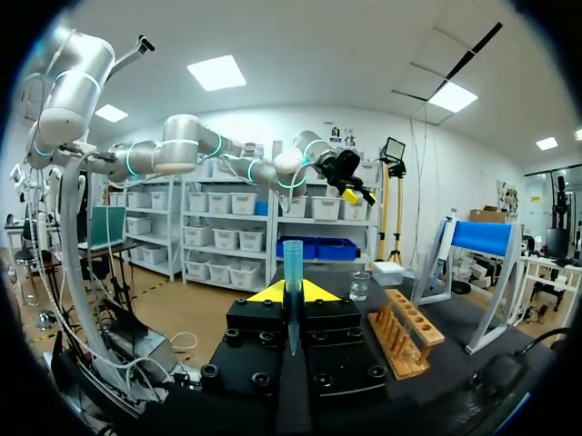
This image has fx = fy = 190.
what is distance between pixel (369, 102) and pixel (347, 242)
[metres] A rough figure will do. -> 2.0
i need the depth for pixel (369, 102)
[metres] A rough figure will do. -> 2.3
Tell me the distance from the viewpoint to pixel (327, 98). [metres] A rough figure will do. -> 2.3
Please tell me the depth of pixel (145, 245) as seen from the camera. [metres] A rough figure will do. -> 2.4
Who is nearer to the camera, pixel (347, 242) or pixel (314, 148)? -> pixel (314, 148)
